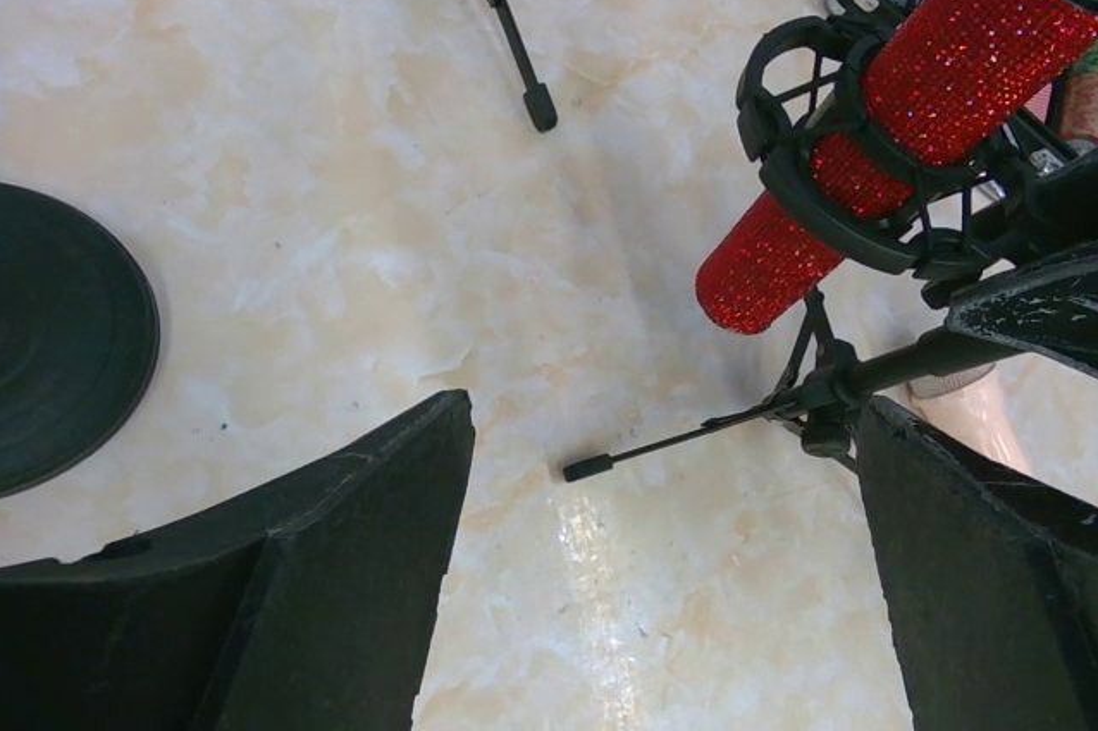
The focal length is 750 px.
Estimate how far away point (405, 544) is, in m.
0.112
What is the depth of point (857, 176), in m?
0.208
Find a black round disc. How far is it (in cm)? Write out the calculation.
Pixel: (18, 336)
Edges: (37, 193), (37, 484)
Size in pixels = 484 − 193 = 291 px
Real size ≈ 10.2 cm
Depth = focal length × real size ÷ size in pixels = 750 × 10.2 ÷ 291 = 26.3 cm
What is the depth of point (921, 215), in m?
0.214
